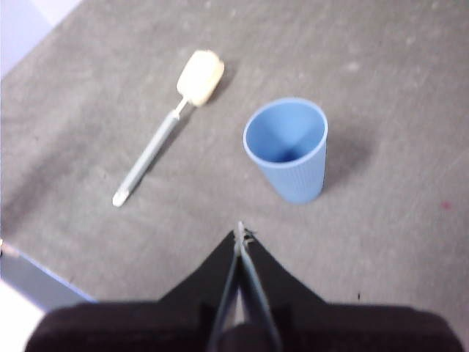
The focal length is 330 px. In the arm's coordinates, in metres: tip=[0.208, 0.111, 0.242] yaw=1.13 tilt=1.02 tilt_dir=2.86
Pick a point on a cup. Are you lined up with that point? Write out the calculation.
Cup: pixel (286, 133)
Where the gripper would land if lowered vertically: (298, 343)
Error right in the picture: about 0.014 m (measured parallel to the ground, though from here the point appears left of the landing spot)
Error up in the picture: about 0.198 m
Picture right, in the arm's axes = (cos(yaw), sin(yaw)) = (cos(1.13), sin(1.13)) = (0.427, 0.904)
Picture up, in the arm's axes = (-sin(yaw), cos(yaw)) = (-0.904, 0.427)
Move = error right * picture right + error up * picture up = 0.014 * (0.427, 0.904) + 0.198 * (-0.904, 0.427) = (-0.173, 0.097) m
Target = tip + move = (0.208, 0.111) + (-0.173, 0.097) = (0.035, 0.208) m
Distance to move = sqrt((-0.173)^2 + 0.097^2) = 0.198 m
Lined up (within 0.02 m)? 0.198 >= 0.02, so no
